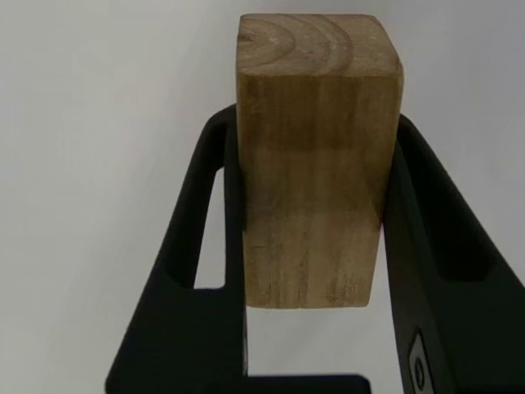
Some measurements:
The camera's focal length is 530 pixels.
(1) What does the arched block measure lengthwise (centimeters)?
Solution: 6.9
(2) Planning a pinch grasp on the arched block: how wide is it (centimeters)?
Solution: 3.0
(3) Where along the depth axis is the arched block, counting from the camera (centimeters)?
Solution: 10.4
